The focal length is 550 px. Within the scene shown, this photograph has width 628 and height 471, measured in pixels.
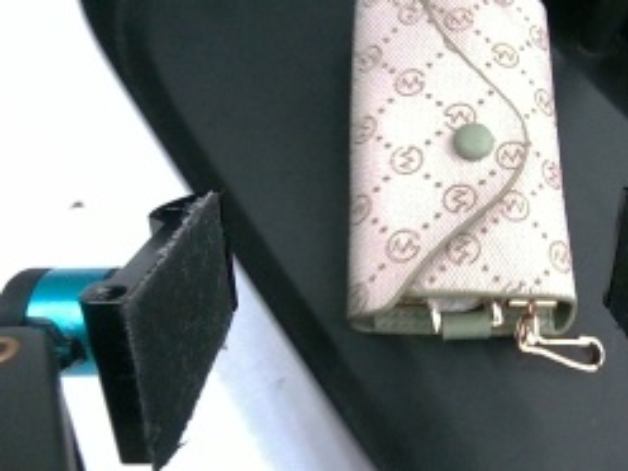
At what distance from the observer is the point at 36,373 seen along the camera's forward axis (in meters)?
0.07

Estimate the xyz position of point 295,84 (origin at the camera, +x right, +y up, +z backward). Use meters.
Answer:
(-0.006, 0.051, -0.191)

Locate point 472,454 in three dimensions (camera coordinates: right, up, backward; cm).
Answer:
(4.2, -5.8, -13.9)

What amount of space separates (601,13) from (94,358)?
0.576 ft

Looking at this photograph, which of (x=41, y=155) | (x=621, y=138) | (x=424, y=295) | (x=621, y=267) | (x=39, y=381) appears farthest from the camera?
(x=41, y=155)

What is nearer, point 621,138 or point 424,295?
point 424,295

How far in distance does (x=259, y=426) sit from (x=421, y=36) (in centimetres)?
11.7

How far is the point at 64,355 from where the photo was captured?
7.9cm

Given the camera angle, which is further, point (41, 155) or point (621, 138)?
point (41, 155)

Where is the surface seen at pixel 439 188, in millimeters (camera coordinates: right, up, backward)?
(31, 12, -134)

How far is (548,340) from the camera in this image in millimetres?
145

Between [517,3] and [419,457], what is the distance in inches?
5.23

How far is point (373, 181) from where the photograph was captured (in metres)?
0.14

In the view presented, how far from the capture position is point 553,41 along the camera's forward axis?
7.23 inches

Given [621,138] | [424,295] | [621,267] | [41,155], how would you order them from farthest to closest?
[41,155], [621,138], [424,295], [621,267]

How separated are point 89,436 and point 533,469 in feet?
0.39

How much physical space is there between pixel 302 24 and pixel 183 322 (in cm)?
14.6

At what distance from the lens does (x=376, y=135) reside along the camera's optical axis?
0.15 meters

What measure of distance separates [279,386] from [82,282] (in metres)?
0.08

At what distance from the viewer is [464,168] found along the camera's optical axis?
0.13 metres

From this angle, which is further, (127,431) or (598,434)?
(598,434)

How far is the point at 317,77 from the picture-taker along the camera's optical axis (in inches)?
7.53

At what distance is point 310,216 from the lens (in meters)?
0.17
